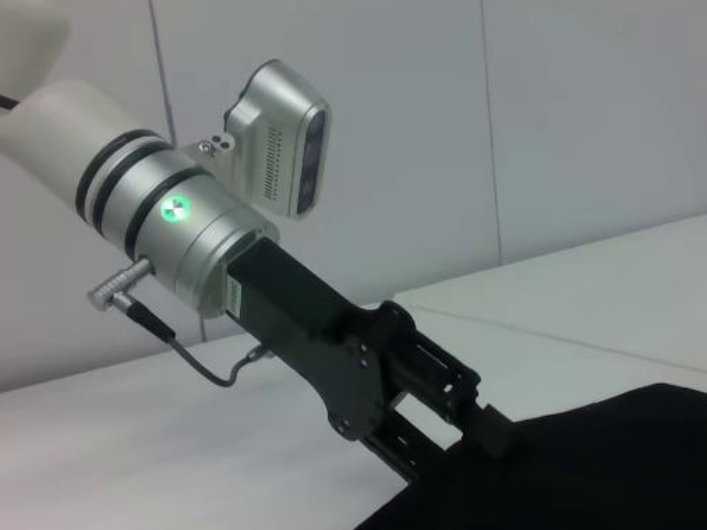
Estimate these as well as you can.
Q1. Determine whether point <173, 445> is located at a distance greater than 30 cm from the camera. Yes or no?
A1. yes

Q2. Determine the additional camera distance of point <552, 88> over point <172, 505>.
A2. 55.0 cm

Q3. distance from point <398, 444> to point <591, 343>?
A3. 31.8 cm

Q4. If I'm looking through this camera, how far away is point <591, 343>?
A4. 66.1 cm

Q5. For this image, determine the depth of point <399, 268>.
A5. 94.2 cm

